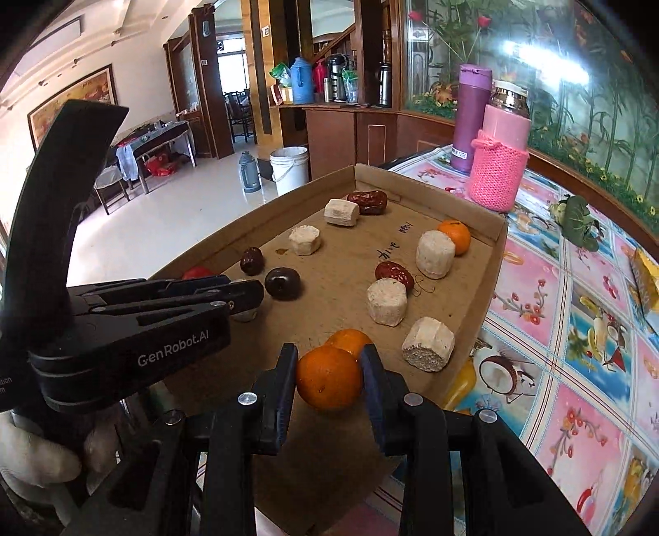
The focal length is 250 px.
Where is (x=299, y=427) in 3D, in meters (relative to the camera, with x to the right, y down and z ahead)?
(-0.015, 0.081, 0.127)

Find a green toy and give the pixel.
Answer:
(577, 219)

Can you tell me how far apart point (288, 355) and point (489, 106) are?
360 mm

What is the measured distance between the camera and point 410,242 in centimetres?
23.5

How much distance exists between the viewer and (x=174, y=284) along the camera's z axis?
14.1cm

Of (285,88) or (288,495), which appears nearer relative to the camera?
(288,495)

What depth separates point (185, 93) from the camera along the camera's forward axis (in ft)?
9.499

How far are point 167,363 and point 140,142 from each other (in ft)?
12.126

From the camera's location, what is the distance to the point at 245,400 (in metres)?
0.075

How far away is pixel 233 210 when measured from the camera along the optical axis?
6.176 ft

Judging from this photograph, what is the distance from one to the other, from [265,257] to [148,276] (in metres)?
1.627

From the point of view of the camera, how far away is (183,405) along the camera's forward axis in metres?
0.134

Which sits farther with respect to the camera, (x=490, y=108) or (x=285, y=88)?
(x=285, y=88)

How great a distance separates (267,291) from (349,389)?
108mm

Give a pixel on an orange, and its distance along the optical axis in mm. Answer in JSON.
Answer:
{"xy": [328, 384], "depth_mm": 102}

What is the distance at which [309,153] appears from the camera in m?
1.630

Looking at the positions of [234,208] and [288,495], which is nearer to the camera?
[288,495]

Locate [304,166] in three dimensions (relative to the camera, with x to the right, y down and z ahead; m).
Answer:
(-0.159, -0.887, 1.754)

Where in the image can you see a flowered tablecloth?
(577, 330)

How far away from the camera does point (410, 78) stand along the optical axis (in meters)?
1.015
